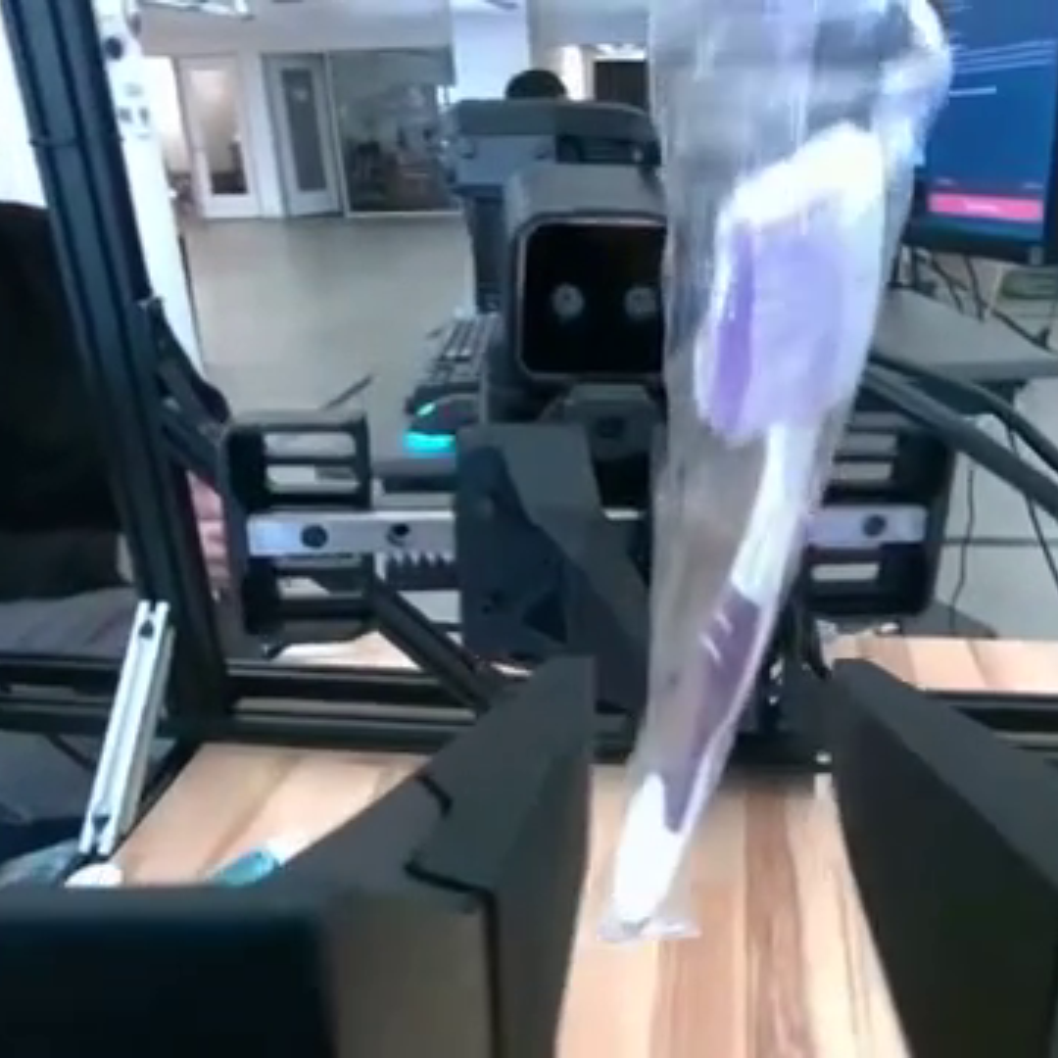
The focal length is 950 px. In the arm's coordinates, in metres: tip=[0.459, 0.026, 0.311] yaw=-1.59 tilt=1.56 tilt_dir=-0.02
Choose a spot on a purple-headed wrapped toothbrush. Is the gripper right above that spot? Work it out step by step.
Purple-headed wrapped toothbrush: at (753, 442)
Going straight down, the gripper lands at: (712, 691)
Error right in the picture ≈ 0.004 m
Error up in the picture ≈ 0.000 m
Picture right, in the arm's axes = (cos(yaw), sin(yaw)) = (cos(-1.59), sin(-1.59)) = (-0.019, -1.000)
Picture up, in the arm's axes = (-sin(yaw), cos(yaw)) = (1.000, -0.019)
Move = error right * picture right + error up * picture up = 0.004 * (-0.019, -1.000) + 0.000 * (1.000, -0.019) = (0.000, -0.004) m
Goal = tip + move = (0.459, 0.026) + (0.000, -0.004) = (0.459, 0.022) m
Distance to move = sqrt(0.000^2 + (-0.004)^2) = 0.004 m
Lined up (within 0.02 m)? 0.004 < 0.02, so yes
